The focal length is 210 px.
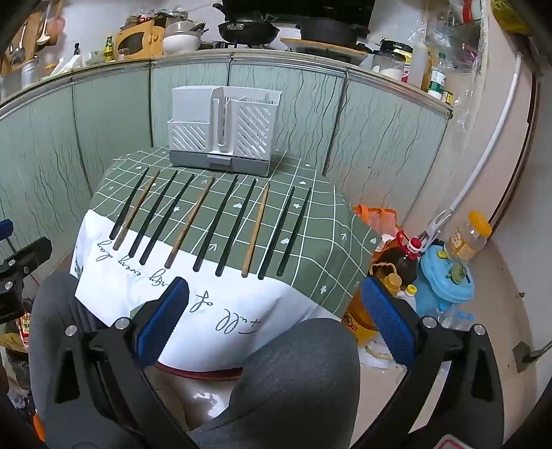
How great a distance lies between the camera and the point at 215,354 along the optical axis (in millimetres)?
205

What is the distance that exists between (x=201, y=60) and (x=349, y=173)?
0.785 metres

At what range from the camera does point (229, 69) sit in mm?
675

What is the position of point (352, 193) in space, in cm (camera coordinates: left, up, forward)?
(-33.1, 11.5, 85.2)

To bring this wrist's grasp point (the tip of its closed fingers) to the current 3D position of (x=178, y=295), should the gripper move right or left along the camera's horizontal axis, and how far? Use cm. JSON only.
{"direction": "left", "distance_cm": 4.9}

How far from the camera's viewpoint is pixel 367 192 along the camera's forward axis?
0.827 metres

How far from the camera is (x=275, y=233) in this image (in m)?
0.326

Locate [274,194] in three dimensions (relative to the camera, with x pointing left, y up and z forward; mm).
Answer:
(-1, 52, 414)

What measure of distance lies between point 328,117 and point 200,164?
20.39 inches

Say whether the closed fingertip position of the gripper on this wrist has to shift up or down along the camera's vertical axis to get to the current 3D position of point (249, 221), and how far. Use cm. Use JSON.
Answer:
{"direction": "up", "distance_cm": 3.6}

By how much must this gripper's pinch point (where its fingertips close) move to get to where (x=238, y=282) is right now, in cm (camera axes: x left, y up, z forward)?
(4.4, -3.9, 12.3)

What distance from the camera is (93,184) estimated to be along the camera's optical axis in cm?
65.9

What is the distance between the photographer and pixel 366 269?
396 mm

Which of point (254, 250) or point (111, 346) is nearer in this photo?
point (111, 346)

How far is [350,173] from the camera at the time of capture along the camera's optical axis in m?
0.802

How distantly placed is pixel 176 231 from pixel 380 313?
29.3cm

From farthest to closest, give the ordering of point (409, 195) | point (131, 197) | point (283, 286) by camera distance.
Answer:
1. point (409, 195)
2. point (131, 197)
3. point (283, 286)

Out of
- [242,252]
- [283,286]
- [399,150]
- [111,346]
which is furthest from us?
[399,150]

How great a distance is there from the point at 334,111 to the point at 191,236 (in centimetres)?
66.9

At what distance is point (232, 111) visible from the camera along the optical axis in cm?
37.6

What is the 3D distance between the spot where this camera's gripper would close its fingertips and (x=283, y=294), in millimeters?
142

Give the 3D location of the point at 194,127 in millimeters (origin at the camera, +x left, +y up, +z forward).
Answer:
(169, 197, 398)

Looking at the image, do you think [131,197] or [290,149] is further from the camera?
[290,149]

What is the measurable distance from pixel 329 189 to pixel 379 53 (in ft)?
3.103

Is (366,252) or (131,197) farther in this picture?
(366,252)

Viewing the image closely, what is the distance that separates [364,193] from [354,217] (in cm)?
49.9

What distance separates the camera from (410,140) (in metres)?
0.649
